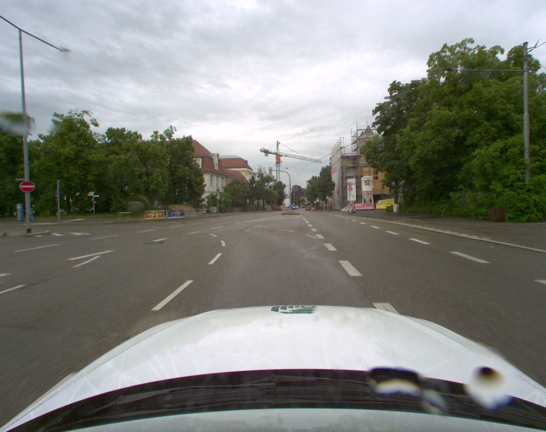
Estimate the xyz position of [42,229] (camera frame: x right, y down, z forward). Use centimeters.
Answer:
(-1371, 76, 1762)

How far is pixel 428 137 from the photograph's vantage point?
20.7m

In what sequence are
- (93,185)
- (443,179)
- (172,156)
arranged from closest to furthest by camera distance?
(443,179) → (93,185) → (172,156)

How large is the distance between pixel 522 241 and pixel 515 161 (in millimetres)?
10423

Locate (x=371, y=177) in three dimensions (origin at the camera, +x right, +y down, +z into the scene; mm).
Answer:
(19375, -7427, 52583)

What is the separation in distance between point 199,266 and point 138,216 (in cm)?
3067

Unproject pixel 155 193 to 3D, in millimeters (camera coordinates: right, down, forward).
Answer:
(-16966, -3296, 41643)

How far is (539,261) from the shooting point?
648 cm

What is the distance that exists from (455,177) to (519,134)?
5662mm

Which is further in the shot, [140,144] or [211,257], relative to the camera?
[140,144]

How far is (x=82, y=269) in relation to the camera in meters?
7.02

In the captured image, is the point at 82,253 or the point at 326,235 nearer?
the point at 82,253

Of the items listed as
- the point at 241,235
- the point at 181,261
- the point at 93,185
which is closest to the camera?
the point at 181,261

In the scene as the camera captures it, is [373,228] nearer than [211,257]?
No

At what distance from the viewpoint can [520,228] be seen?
13018mm

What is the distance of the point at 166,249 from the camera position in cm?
960

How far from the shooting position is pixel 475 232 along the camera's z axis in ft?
39.4

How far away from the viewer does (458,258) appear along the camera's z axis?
693cm

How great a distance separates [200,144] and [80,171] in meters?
35.0

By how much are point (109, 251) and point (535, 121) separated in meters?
27.5

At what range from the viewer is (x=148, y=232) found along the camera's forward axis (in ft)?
51.4

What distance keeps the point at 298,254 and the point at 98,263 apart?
17.6 feet

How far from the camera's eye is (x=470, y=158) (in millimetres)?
19977
